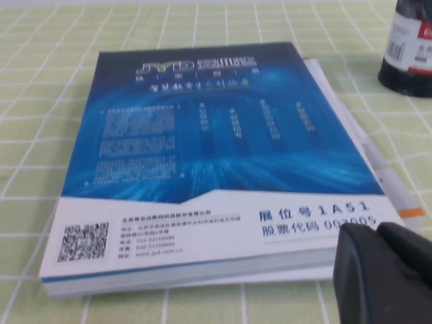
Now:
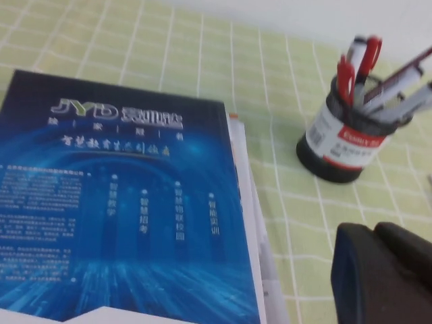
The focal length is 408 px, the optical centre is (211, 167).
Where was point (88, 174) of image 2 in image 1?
[178, 106]
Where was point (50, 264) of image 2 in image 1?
[159, 167]
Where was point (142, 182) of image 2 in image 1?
[228, 105]
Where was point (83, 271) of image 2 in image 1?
[190, 169]
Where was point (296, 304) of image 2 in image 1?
[418, 193]
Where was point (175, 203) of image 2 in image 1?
[263, 114]
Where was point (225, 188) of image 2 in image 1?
[311, 98]
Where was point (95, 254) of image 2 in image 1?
[198, 157]
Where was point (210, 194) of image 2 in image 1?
[298, 104]
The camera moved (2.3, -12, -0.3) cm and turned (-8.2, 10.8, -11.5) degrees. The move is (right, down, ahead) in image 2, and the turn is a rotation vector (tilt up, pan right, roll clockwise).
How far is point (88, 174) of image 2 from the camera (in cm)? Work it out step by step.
Match in image 1: (178, 106)
Lens distortion: small
With the camera's turn undone = (178, 106) rotated by (8.2, -10.8, 11.5) degrees = (116, 28)
Shift in y = 28 - 174 = -146 px
Pixels from centre = 28 - 167 = -139 px
Depth = (focal length × move down - pixels from centre × move ahead) / shift = (408 × (-12) - (-139) × (-0.3)) / (-146) = (-4896 - 41.7) / (-146) = -4937.7 / (-146) = 33.8 cm
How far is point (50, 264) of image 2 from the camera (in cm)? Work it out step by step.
Match in image 1: (159, 167)
Lens distortion: small
With the camera's turn undone = (159, 167) rotated by (8.2, -10.8, 11.5) degrees = (84, 88)
Shift in y = 88 - 264 = -176 px
Pixels from centre = 88 - 167 = -79 px
Depth = (focal length × move down - pixels from centre × move ahead) / shift = (408 × (-12) - (-79) × (-0.3)) / (-176) = (-4896 - 23.7) / (-176) = -4919.7 / (-176) = 28.0 cm
